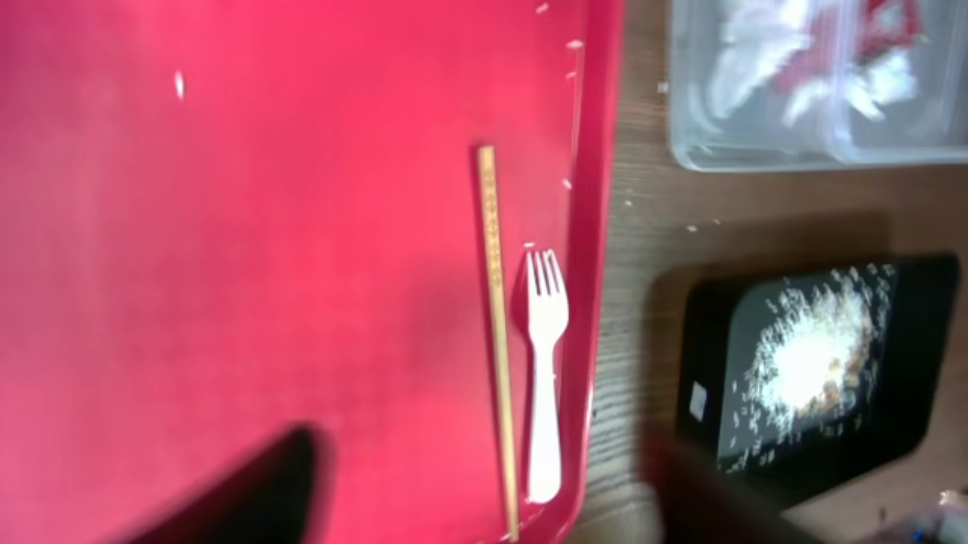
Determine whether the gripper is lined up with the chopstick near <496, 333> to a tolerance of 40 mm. no
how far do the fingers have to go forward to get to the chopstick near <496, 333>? 153 mm
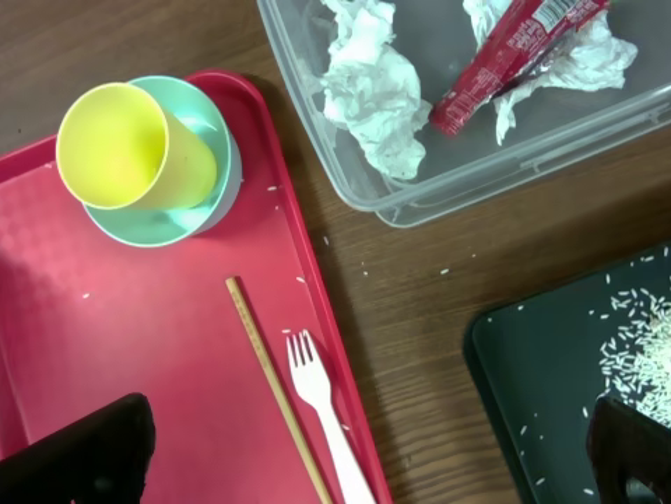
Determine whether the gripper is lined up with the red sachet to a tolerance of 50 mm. no
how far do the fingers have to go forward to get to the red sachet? 245 mm
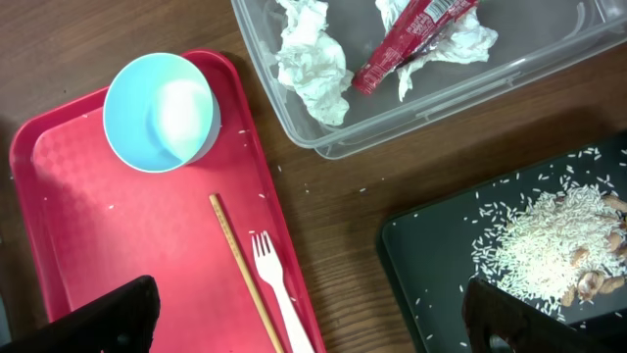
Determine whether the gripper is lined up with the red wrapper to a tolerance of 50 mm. no
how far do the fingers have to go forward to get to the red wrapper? 245 mm
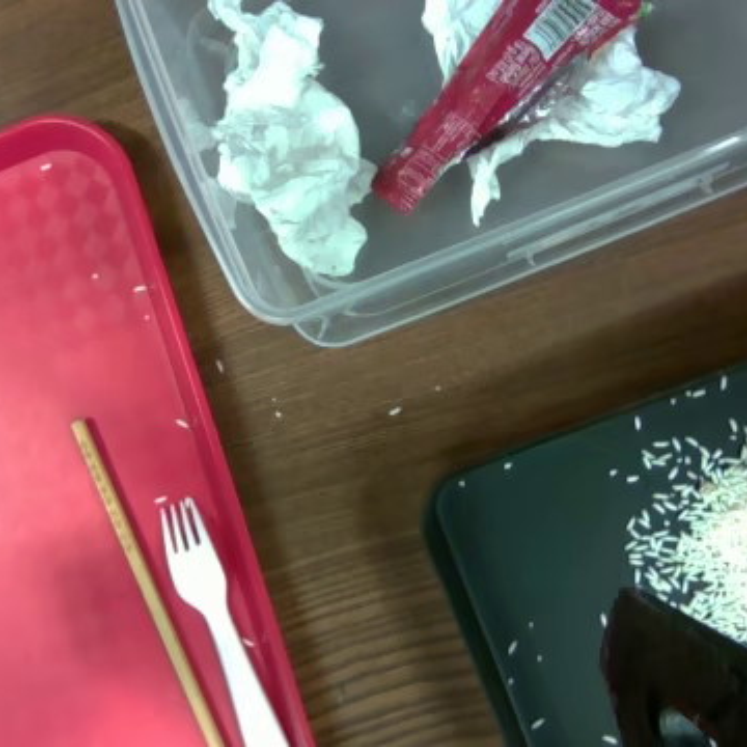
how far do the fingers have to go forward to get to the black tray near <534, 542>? 181 mm
